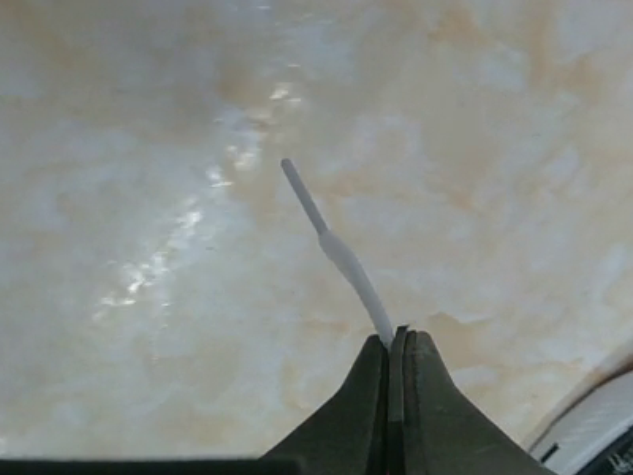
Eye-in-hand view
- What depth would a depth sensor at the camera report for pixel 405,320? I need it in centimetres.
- 24.8 cm
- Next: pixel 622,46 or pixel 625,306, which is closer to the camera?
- pixel 622,46
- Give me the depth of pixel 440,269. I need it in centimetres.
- 24.2 cm
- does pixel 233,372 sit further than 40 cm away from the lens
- no
